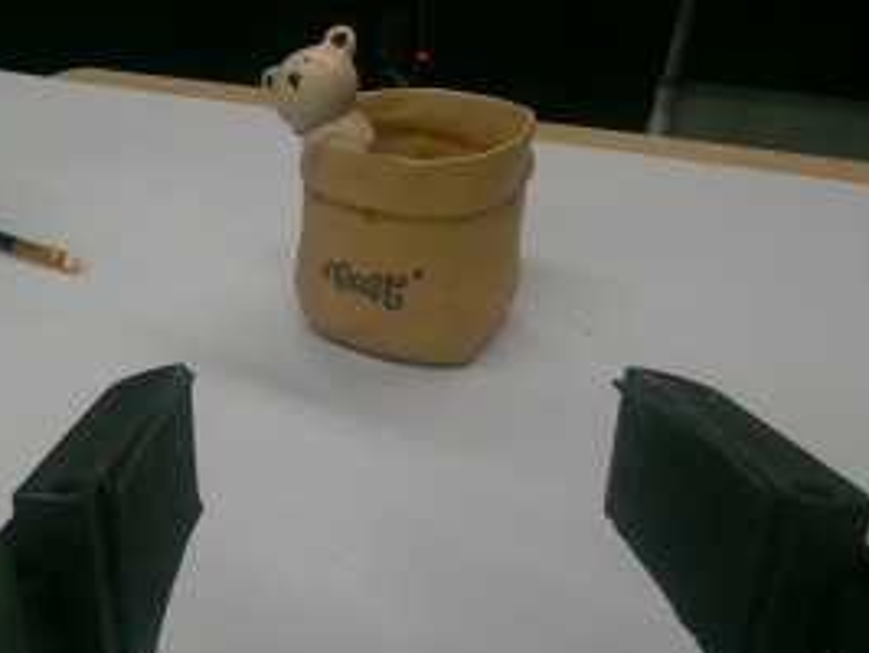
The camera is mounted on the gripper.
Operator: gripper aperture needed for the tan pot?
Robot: ~0.072 m
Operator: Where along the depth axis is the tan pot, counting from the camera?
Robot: ~0.229 m
